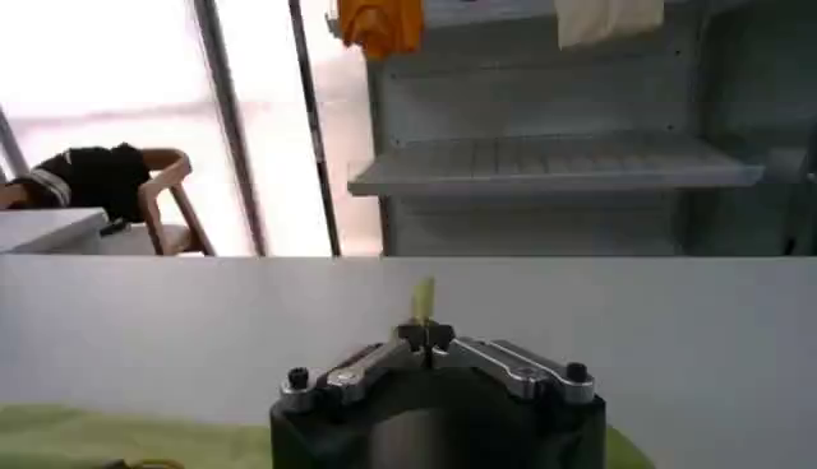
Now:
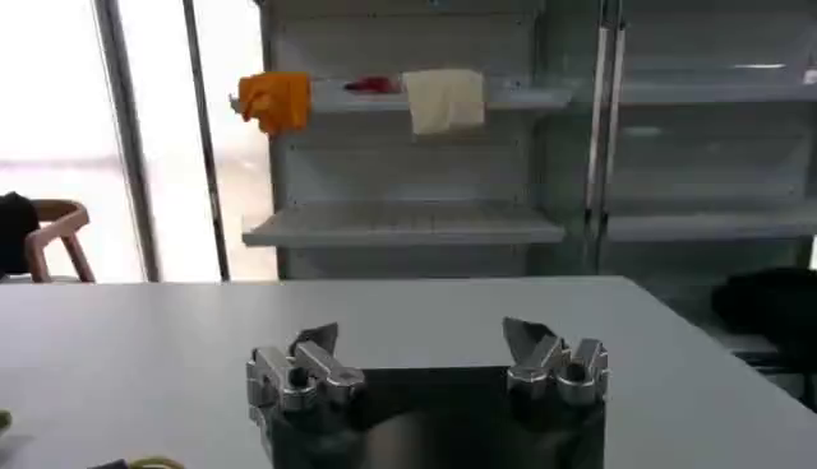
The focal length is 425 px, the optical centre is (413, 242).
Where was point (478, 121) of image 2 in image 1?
[652, 21]
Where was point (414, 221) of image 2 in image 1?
[547, 160]
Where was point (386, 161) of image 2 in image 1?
[505, 87]
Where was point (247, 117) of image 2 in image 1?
[347, 43]
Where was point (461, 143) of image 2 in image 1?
[602, 58]
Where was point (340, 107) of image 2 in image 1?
[461, 18]
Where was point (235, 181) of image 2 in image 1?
[330, 120]
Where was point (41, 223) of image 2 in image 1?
[151, 173]
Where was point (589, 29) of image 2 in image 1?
out of view
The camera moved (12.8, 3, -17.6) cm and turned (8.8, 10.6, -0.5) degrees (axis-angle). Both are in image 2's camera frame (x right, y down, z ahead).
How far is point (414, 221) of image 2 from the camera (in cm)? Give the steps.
Match in image 1: (547, 160)
Lens distortion: small
With the camera's turn undone = (547, 160) rotated by (-8.8, -10.6, 0.5) degrees = (463, 229)
Shift in x = 463 - 414 = 49 px
Pixels from centre = 463 - 413 = 50 px
Depth = (focal length * move right - pixels from centre * move ahead) / shift = (425 * 12.8 - 50 * (-17.6)) / 49 = (5440 - (-880)) / 49 = 6320 / 49 = 129.0 cm
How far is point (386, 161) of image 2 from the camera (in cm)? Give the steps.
Match in image 1: (505, 87)
Lens distortion: small
With the camera's turn undone = (505, 87) rotated by (-8.8, -10.6, 0.5) degrees = (424, 161)
Shift in x = 424 - 386 = 38 px
Pixels from centre = 424 - 413 = 11 px
Depth = (focal length * move right - pixels from centre * move ahead) / shift = (425 * 12.8 - 11 * (-17.6)) / 38 = (5440 - (-193.6)) / 38 = 5633.6 / 38 = 148.3 cm
